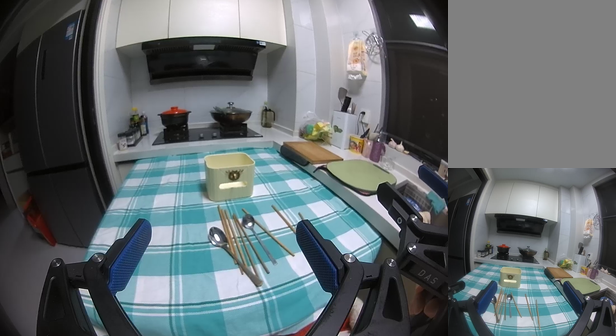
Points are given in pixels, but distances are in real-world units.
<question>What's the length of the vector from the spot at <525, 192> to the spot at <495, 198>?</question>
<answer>52.5 cm</answer>
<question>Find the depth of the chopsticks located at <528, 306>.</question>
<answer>37.1 cm</answer>
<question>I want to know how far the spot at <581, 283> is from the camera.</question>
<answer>58.1 cm</answer>
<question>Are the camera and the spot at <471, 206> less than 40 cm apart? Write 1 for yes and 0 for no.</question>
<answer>0</answer>
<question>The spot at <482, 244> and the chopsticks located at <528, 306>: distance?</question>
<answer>128.8 cm</answer>
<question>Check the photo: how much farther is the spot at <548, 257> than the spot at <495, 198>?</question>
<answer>47.0 cm</answer>
